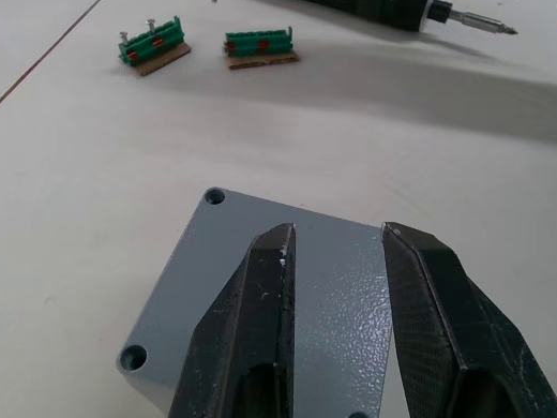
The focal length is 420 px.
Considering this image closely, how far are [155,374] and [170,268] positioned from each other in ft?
0.111

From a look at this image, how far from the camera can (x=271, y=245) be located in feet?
0.254

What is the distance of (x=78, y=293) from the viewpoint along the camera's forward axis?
0.653 feet

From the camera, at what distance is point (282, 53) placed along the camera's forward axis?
30.2 cm

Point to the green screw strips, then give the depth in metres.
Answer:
(154, 45), 0.292 metres

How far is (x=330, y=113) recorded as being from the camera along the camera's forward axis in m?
0.271

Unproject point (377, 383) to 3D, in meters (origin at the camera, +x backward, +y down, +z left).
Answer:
(-0.121, 0.050, -0.029)

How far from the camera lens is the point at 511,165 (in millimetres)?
248

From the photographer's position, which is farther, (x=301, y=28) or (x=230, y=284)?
(x=301, y=28)

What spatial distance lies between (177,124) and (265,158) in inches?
2.44

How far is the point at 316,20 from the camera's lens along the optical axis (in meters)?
0.334

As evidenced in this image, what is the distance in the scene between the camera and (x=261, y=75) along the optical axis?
0.292 meters

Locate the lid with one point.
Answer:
[213, 288]

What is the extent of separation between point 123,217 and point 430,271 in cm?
18.7

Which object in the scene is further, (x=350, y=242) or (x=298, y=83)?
(x=298, y=83)

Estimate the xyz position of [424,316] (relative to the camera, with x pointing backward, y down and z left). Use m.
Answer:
(-0.068, 0.018, -0.024)

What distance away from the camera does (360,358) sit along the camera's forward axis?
12.5 cm

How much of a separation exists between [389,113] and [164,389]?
0.711 ft

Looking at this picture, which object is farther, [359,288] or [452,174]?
[452,174]
